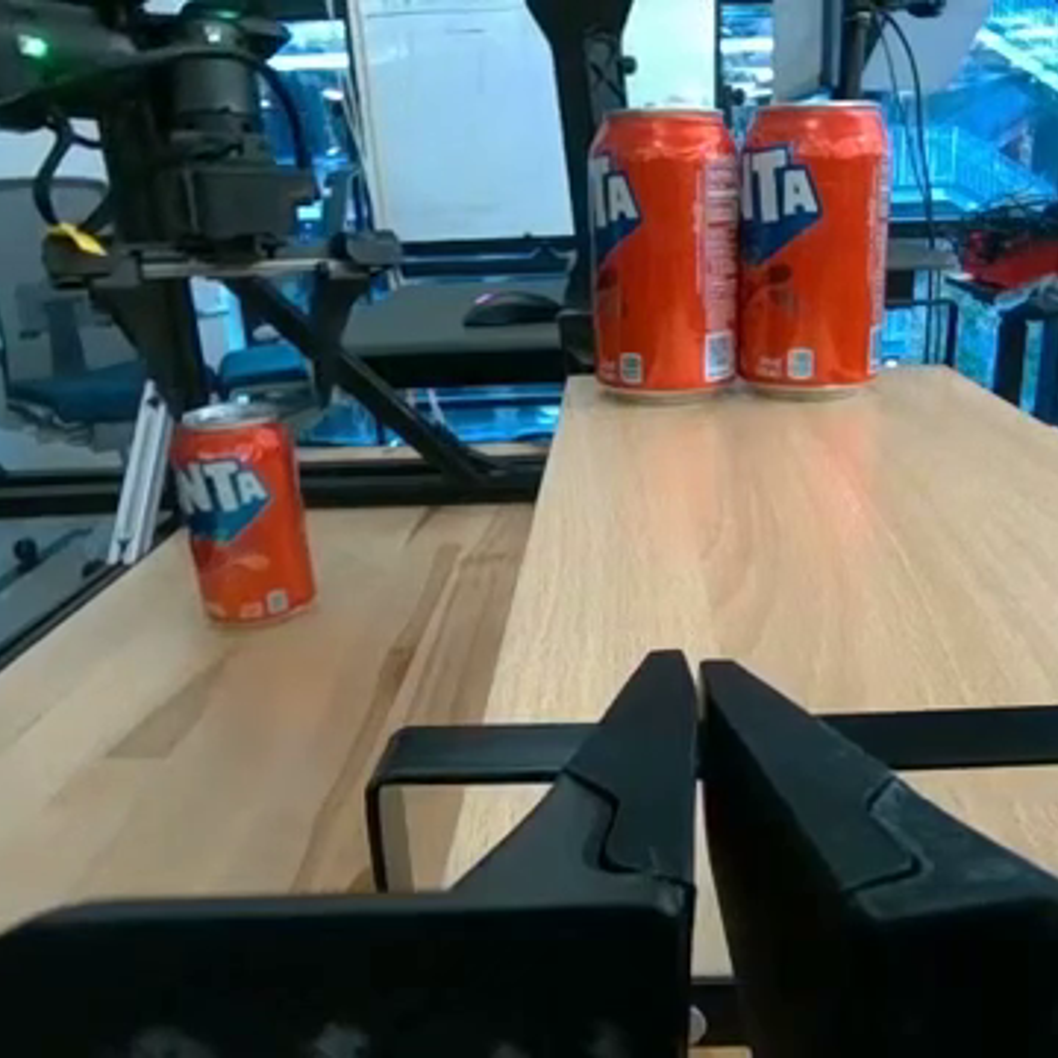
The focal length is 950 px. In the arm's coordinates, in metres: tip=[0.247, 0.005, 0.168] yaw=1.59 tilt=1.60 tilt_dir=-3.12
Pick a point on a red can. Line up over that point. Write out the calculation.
Red can: at (659, 174)
Where the gripper would land: (711, 970)
Gap right in the image: about 0.006 m, after correcting for the viewing angle (in raw pixels, the point is left of the landing spot)
Gap up in the image: about 0.319 m
Image right, in the arm's axes = (cos(yaw), sin(yaw)) = (cos(1.59), sin(1.59)) = (-0.019, 1.000)
Image up, in the arm's axes = (-sin(yaw), cos(yaw)) = (-1.000, -0.019)
Move = gap right * image right + gap up * image up = 0.006 * (-0.019, 1.000) + 0.319 * (-1.000, -0.019) = (-0.319, 0.000) m
New position = tip + move = (0.247, 0.005) + (-0.319, 0.000) = (-0.072, 0.005) m
Distance to move = sqrt((-0.319)^2 + 0.000^2) = 0.319 m
Lined up before the move (within 0.02 m)? 0.319 >= 0.02, so no
